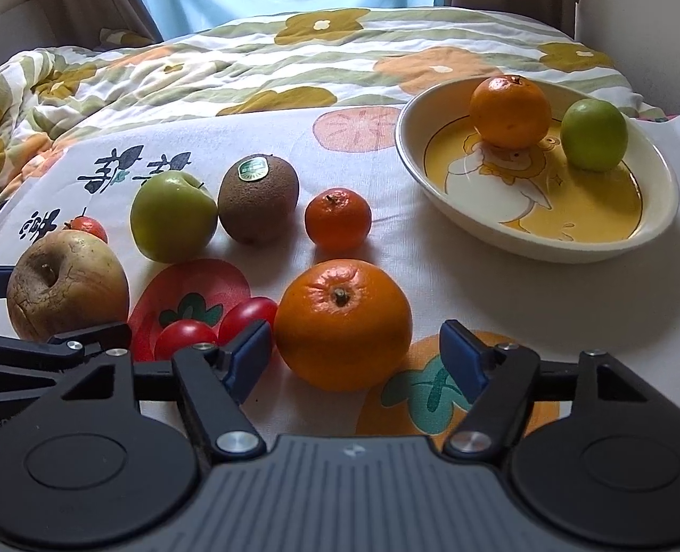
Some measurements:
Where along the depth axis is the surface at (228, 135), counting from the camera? 32.3 centimetres.
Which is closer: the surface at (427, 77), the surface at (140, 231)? The surface at (140, 231).
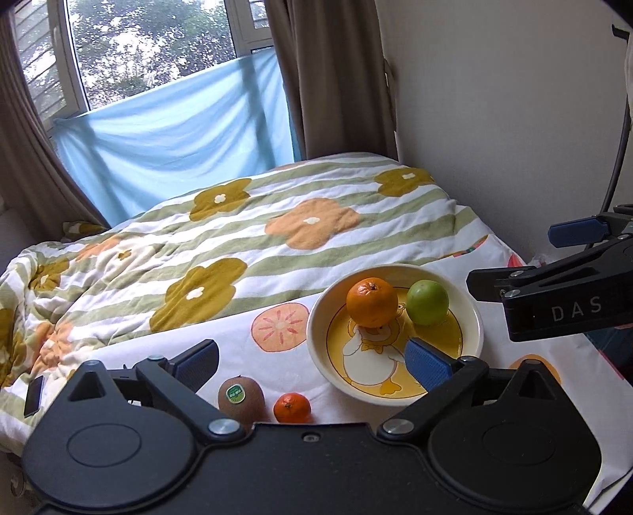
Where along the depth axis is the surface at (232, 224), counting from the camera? 97.2 centimetres.
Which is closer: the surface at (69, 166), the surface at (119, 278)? The surface at (119, 278).
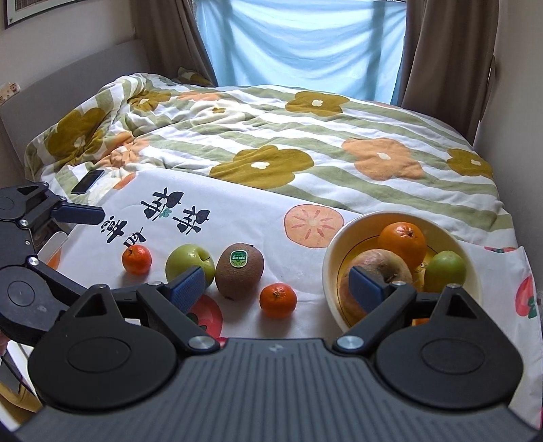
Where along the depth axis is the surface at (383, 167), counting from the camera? 73.7 centimetres.
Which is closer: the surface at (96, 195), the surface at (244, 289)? The surface at (244, 289).
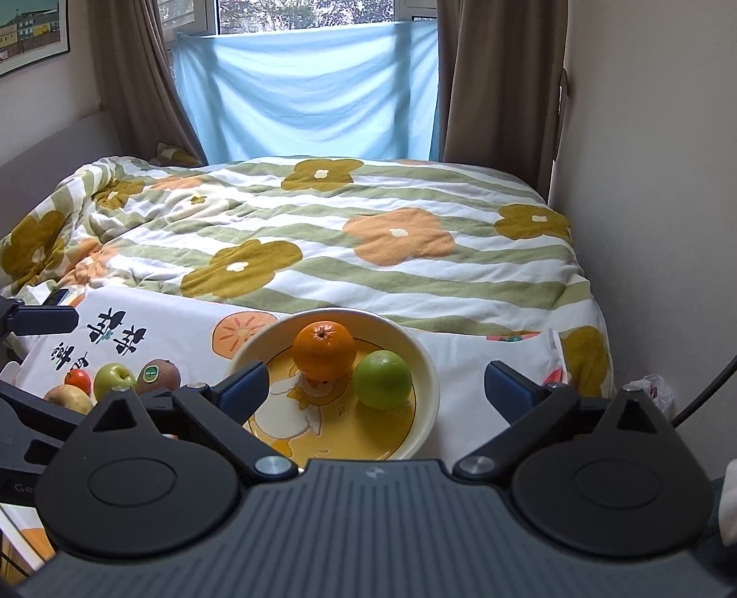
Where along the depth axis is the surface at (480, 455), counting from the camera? 6.2 centimetres.
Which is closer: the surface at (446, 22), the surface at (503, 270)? The surface at (503, 270).
